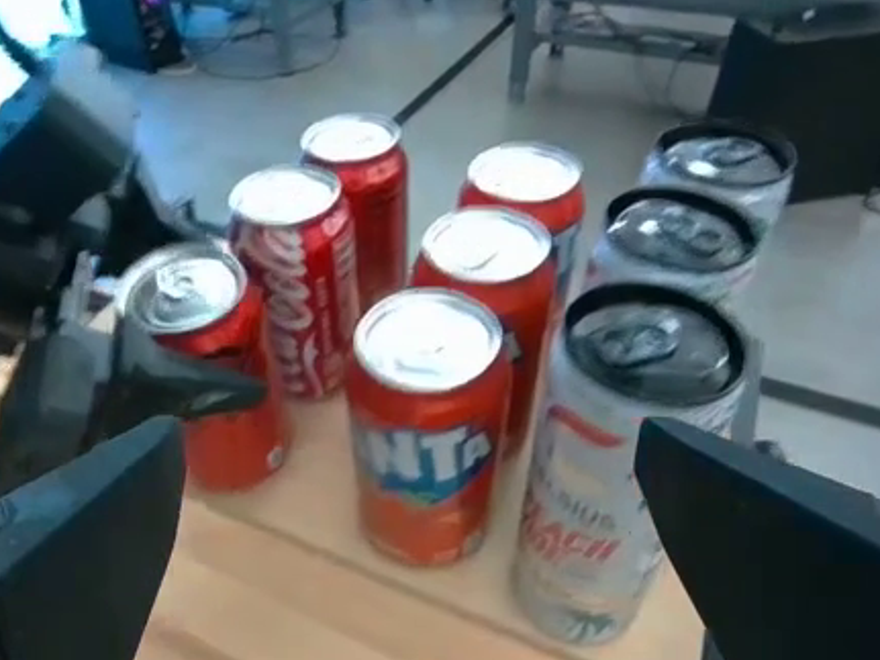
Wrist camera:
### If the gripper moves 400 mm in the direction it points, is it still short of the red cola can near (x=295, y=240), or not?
No

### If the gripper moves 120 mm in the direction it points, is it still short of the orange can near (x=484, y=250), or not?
Yes

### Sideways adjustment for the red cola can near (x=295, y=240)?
Estimate: 46 mm to the left.

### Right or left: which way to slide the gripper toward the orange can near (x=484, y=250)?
Confirmed: right.

